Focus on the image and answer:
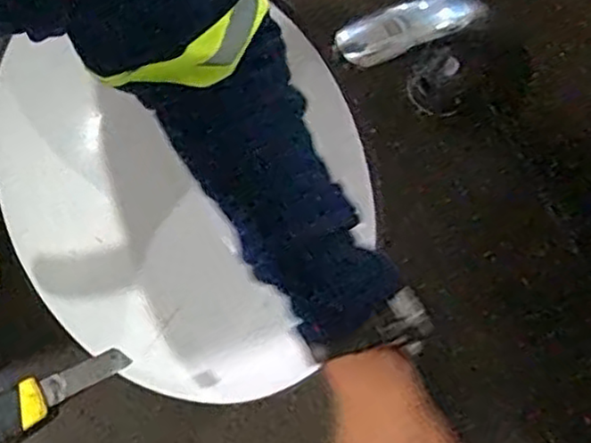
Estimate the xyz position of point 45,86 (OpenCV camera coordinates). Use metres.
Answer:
(-0.279, -0.148, 0.708)

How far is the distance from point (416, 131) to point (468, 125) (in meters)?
0.050

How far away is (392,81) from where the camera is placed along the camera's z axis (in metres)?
0.677

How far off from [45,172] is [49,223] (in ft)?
0.185

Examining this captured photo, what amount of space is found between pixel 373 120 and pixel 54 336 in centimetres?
37.8

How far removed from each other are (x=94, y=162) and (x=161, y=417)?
0.314m

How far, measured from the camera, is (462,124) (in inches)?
26.10

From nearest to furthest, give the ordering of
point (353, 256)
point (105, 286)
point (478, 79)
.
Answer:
point (353, 256), point (478, 79), point (105, 286)

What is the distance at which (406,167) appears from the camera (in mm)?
715

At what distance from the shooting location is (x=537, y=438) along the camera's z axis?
692 mm

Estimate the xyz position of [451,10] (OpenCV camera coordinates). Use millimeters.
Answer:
(109, -155, 510)

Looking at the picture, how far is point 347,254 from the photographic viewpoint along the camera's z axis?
425mm

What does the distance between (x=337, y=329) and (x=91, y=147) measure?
419mm

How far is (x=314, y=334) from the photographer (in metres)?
0.433

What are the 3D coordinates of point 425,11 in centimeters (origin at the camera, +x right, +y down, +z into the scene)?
(9.3, -15.8, 51.9)

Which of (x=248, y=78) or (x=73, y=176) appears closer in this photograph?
(x=248, y=78)

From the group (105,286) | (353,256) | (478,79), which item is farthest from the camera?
(105,286)

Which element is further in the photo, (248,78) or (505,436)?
(505,436)

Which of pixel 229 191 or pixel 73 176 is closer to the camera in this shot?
pixel 229 191

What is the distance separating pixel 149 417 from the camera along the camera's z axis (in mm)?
530

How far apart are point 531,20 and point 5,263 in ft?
1.549

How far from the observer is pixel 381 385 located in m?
0.413

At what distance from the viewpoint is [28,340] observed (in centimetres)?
51.4
